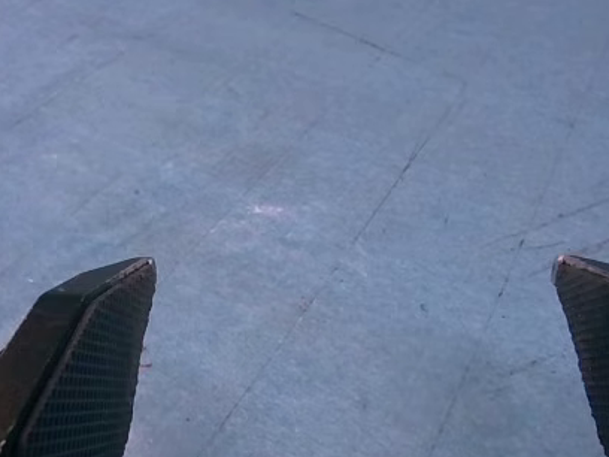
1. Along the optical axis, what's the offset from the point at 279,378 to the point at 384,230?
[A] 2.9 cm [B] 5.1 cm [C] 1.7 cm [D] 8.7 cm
[A] 2.9 cm
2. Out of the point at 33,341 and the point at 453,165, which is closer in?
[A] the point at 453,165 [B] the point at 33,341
[B] the point at 33,341
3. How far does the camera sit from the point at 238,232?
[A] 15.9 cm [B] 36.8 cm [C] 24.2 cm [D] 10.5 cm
[A] 15.9 cm
